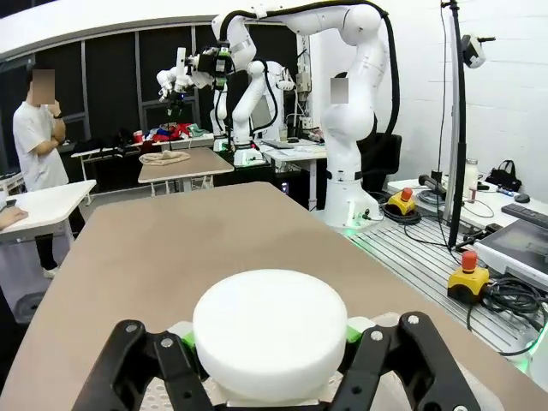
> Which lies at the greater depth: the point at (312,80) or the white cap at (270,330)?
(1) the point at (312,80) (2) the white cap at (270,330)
(1)
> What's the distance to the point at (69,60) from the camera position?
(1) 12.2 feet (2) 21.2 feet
(1)
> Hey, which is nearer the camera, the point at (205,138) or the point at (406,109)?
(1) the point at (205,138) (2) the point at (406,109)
(2)
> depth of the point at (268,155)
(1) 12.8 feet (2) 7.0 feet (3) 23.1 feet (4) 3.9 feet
(2)
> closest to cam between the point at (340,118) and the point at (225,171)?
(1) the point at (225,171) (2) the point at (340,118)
(2)
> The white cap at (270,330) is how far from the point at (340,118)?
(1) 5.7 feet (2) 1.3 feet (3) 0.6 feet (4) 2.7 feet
(4)
